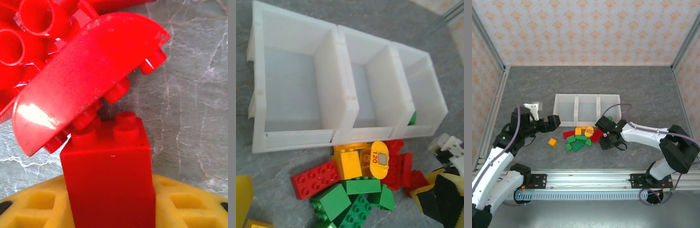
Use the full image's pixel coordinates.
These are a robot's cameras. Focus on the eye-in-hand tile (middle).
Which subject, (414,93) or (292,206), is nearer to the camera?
(292,206)

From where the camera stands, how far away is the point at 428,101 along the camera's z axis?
0.414 meters

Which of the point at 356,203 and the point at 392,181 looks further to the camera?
the point at 392,181

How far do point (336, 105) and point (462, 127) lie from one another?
1.537ft

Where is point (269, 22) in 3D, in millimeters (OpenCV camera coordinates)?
(-109, -125, 246)

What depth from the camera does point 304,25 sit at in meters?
0.265

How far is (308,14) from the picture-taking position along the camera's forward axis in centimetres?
37.2

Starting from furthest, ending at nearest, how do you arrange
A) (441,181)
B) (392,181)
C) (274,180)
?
1. (392,181)
2. (274,180)
3. (441,181)

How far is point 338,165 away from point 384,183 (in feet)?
0.302

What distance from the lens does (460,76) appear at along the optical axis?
0.685 metres

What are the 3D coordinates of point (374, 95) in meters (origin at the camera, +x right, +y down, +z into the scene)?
(0.049, -0.038, 0.384)

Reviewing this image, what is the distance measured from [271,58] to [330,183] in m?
0.215

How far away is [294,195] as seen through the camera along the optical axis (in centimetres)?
25.0

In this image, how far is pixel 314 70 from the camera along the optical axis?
33.3 cm

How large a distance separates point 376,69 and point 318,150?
0.200 metres

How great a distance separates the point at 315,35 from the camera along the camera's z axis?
0.955ft

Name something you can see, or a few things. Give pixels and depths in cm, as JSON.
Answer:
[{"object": "red eight-stud brick", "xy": [315, 178], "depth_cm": 25.5}]

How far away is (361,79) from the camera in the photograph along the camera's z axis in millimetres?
391
